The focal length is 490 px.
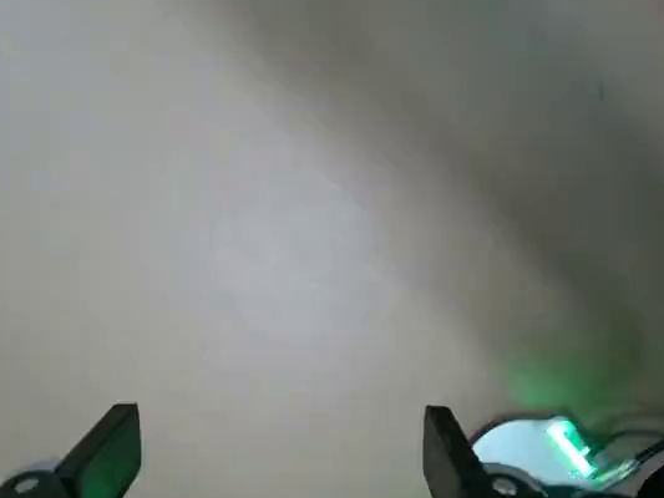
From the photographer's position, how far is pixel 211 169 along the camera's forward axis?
530 mm

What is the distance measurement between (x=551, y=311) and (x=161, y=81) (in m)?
0.543

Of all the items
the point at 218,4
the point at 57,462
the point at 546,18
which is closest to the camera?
the point at 218,4

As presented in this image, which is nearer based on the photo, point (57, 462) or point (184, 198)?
point (184, 198)

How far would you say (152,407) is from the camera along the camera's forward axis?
60.1cm

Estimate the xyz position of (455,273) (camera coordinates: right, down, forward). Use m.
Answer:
(0.151, 0.030, 0.600)

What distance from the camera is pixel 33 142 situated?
1.637 ft

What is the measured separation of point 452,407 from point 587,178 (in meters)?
0.337

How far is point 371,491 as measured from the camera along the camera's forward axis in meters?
0.679

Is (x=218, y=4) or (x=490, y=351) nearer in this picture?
(x=218, y=4)

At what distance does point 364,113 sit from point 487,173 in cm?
16.1

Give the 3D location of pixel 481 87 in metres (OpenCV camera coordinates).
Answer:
(0.164, -0.178, 0.541)

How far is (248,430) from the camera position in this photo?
0.627 meters

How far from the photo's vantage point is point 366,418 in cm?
64.4

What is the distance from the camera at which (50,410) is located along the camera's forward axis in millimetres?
586

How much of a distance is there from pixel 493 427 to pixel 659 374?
0.240 metres

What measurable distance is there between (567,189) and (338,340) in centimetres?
33.0

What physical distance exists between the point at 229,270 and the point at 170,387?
0.174m

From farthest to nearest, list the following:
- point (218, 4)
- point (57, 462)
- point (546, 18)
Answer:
1. point (57, 462)
2. point (546, 18)
3. point (218, 4)

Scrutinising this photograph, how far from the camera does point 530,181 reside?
0.578 m

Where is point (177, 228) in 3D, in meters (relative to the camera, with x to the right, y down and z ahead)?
(-0.176, -0.023, 0.543)

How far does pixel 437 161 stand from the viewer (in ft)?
1.831

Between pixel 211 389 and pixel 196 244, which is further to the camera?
pixel 211 389
